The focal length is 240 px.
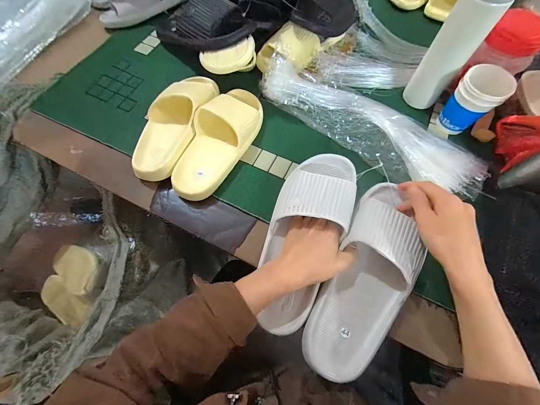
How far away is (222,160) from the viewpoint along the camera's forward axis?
0.415m

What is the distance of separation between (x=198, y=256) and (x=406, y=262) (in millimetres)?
563

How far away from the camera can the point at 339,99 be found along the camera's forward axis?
0.466 metres

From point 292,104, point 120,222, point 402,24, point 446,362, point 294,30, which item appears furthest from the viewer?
point 402,24

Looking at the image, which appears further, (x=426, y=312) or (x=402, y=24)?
(x=402, y=24)

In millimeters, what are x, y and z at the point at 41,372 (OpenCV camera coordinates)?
(-382, 284, 405)

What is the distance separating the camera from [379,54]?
0.553 m

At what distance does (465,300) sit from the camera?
25.8 centimetres

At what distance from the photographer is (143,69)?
552 millimetres

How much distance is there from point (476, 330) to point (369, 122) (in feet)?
1.145

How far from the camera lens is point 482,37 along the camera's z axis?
369 millimetres

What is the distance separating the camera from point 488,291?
0.249m

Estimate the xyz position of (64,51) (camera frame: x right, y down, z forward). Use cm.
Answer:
(-50.2, -37.0, 59.2)

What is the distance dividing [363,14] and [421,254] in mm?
587

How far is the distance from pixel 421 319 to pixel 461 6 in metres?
0.449

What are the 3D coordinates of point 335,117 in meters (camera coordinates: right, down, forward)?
(0.125, -0.162, 0.462)

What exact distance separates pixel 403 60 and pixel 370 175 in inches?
12.99

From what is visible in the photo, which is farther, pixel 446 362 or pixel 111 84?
pixel 111 84

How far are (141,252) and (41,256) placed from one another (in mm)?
642

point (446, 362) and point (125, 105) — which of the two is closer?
point (446, 362)

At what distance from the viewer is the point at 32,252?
34.21 inches

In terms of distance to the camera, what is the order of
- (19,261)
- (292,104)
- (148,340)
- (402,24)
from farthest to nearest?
(19,261), (402,24), (292,104), (148,340)

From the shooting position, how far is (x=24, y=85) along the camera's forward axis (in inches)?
20.66
